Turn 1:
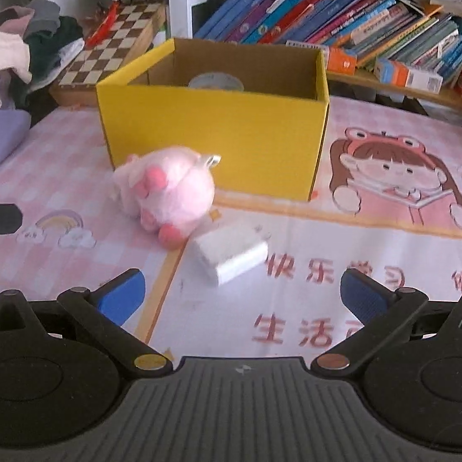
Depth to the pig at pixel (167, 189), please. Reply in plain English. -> Along the camera's viewing axis, the pig at pixel (167, 189) is 10.0 in out.
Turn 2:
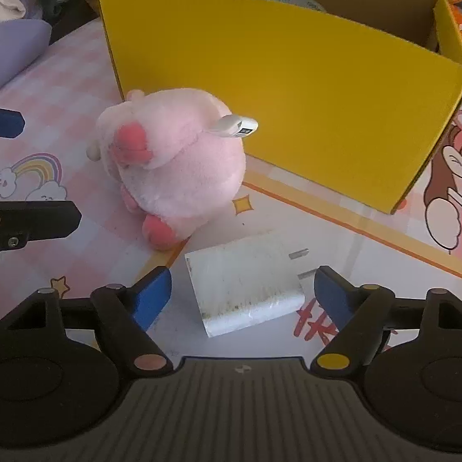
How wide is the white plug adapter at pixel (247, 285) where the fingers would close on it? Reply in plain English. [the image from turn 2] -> The width across the white plug adapter at pixel (247, 285) works out to 1.9 in.
